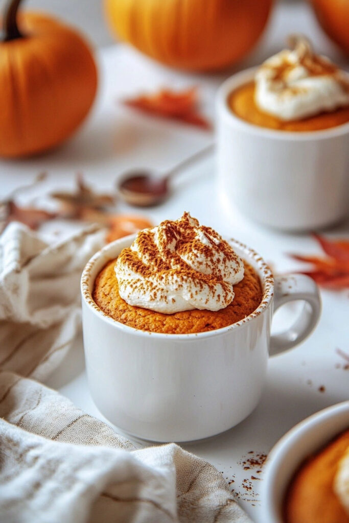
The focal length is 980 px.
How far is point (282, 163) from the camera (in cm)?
59.4
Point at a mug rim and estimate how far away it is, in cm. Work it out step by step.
Position in the image: (191, 335)
Edge pixels: (82, 291), (273, 295)
Size in pixels = √((273 - 82)² + (295 - 291)²) = 191 px
Actual size ≈ 9.1 cm
Distance from the camera = focal length · actual size / size in pixels = 980 · 9.1 / 191 = 46.7 cm
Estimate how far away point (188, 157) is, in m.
0.735
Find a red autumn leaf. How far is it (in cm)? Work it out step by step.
Position in the image: (171, 106)
Edge pixels: (124, 100), (209, 122)
Size in pixels = √((209 - 124)² + (122 - 100)²) = 88 px
Actual size ≈ 7.3 cm
Distance from the camera = focal length · actual size / size in pixels = 980 · 7.3 / 88 = 81.3 cm
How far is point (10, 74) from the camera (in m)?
0.690
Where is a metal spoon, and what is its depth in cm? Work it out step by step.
Position in the image: (152, 183)
Edge pixels: (122, 197), (213, 148)
Size in pixels = √((213 - 122)² + (197 - 148)²) = 103 px
Actual size ≈ 7.2 cm
Distance from the camera = focal length · actual size / size in pixels = 980 · 7.2 / 103 = 68.5 cm
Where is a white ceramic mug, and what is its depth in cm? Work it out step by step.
Position in the image: (188, 361)
Edge pixels: (89, 386), (315, 324)
Size in pixels = √((315 - 89)² + (386 - 324)²) = 234 px
Actual size ≈ 10.8 cm
Distance from the camera = focal length · actual size / size in pixels = 980 · 10.8 / 234 = 45.2 cm
